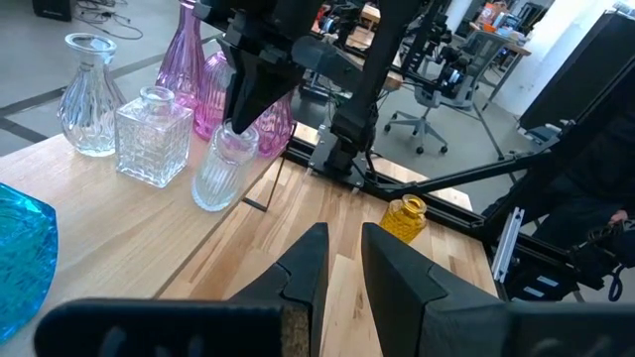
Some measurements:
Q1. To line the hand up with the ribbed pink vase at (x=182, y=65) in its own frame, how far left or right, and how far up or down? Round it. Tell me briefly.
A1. You'd move 18 cm left and 5 cm up.

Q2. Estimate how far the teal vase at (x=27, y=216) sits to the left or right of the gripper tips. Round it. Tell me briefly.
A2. 16 cm left, roughly.

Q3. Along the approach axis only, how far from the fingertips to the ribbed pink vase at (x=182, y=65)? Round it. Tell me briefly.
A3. Looks like 32 cm.

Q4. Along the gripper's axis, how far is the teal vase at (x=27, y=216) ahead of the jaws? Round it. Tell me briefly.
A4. Around 5 cm forward.

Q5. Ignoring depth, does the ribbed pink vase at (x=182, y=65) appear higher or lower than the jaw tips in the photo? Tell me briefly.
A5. In the photo, the ribbed pink vase at (x=182, y=65) appears higher than the jaw tips.

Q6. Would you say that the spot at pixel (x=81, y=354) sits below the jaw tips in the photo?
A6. Yes.

